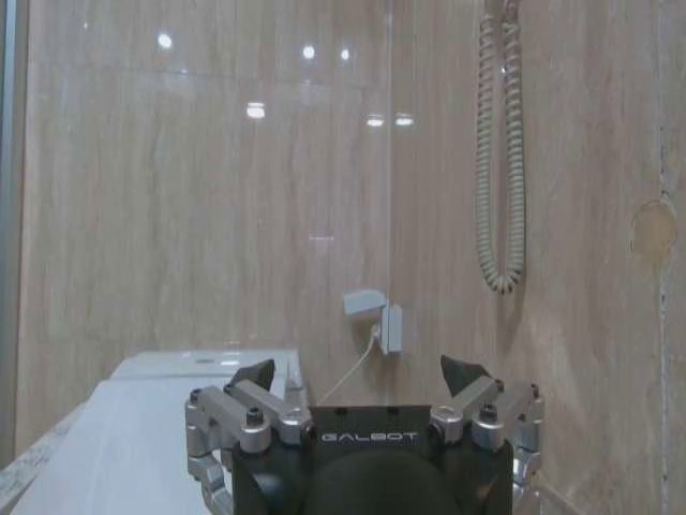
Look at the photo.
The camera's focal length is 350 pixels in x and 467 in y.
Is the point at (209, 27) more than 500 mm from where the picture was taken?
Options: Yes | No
Yes
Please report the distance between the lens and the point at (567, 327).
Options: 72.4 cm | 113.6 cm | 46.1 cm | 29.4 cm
29.4 cm
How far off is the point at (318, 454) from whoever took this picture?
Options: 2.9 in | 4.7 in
4.7 in
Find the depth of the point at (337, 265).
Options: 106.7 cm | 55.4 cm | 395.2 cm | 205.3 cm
106.7 cm
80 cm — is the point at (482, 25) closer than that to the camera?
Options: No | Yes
Yes
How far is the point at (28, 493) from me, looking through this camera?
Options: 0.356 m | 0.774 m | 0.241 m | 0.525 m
0.525 m
